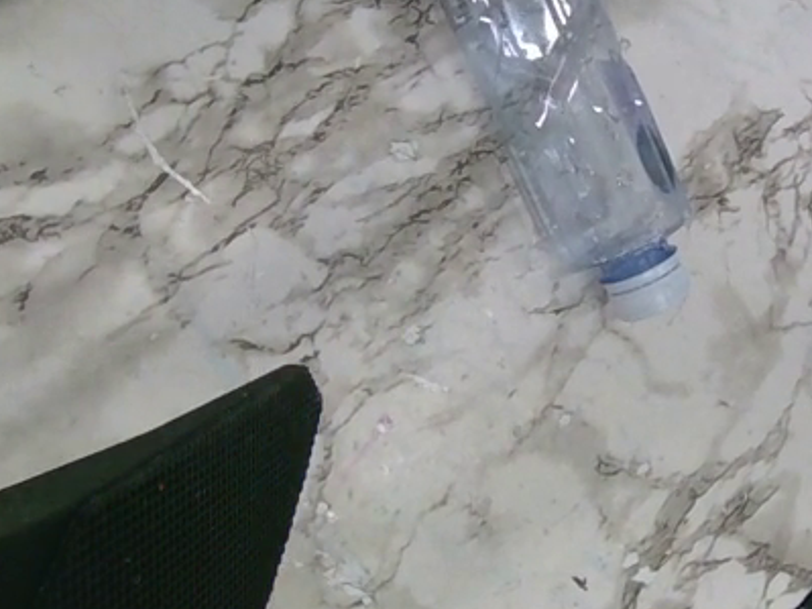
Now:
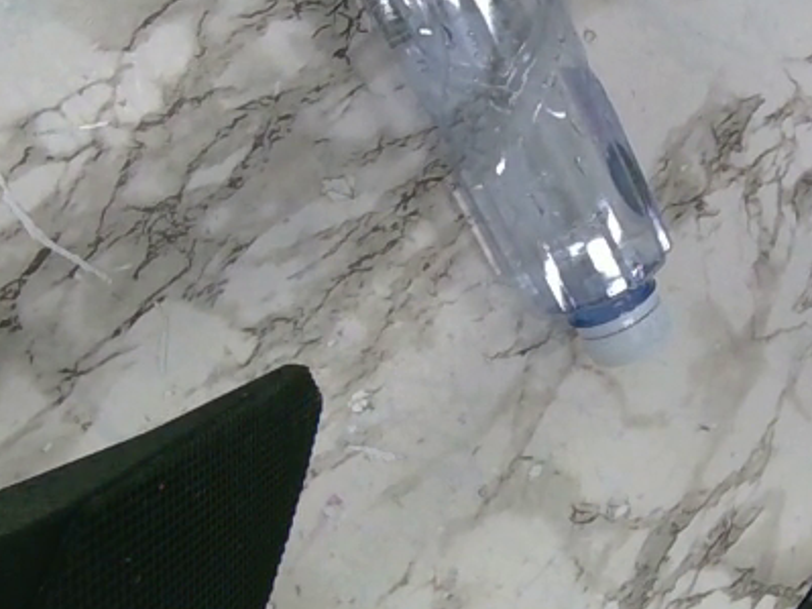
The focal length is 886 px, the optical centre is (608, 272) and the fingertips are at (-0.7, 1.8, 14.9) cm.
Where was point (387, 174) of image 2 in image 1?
[445, 142]
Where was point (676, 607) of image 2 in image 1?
[693, 569]
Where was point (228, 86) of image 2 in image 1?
[318, 57]
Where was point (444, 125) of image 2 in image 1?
[496, 107]
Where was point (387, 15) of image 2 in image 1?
[454, 6]
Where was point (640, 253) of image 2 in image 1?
[661, 220]
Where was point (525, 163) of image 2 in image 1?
[564, 135]
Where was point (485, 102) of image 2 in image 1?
[531, 91]
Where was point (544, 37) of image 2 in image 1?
[583, 37]
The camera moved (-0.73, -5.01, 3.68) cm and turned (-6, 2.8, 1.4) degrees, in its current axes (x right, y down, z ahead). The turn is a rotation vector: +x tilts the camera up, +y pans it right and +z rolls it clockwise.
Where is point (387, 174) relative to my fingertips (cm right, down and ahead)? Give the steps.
Match in image 1: (445, 142)
Lens distortion: small
Corrected for the turn = (445, 142) rotated by (6, -2.8, -1.4) degrees = (391, 48)
Parallax in y = 48 - 174 = -126 px
Pixels from centre = 48 - 272 = -224 px
Depth = (focal length * move down - pixels from centre * move ahead) / parallax = (886 * (-5.01) - (-224) * 3.68) / (-126) = (-4438.86 - (-824.32)) / (-126) = -3614.54 / (-126) = 28.7 cm
Right of the camera = (x - centre x) * depth / focal length = (387 - 608) * 28.7 / 886 = -7.2 cm
Down from the camera = (y - centre y) * depth / focal length = (174 - 272) * 28.7 / 886 = -3.2 cm
Offset = (right, down, depth) - fingertips = (-7.2, -3.2, 28.7) - (-0.7, 1.8, 14.9) = (-6.5, -5.0, 13.8) cm
Would closing now pinch that exact spot? no
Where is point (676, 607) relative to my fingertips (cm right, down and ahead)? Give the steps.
Match in image 1: (693, 569)
Lens distortion: small
Corrected for the turn = (693, 569) rotated by (6, -2.8, -1.4) degrees = (654, 467)
Parallax in y = 467 - 607 = -140 px
Pixels from centre = 467 - 272 = 195 px
Depth = (focal length * move down - pixels from centre * move ahead) / parallax = (886 * (-5.01) - 195 * 3.68) / (-140) = (-4438.86 - 717.6) / (-140) = -5156.46 / (-140) = 36.8 cm
Right of the camera: about 2.9 cm
Down from the camera: about 14.1 cm
Offset = (right, down, depth) - fingertips = (2.9, 14.1, 36.8) - (-0.7, 1.8, 14.9) = (3.6, 12.3, 21.9) cm
Would closing now pinch that exact spot? no
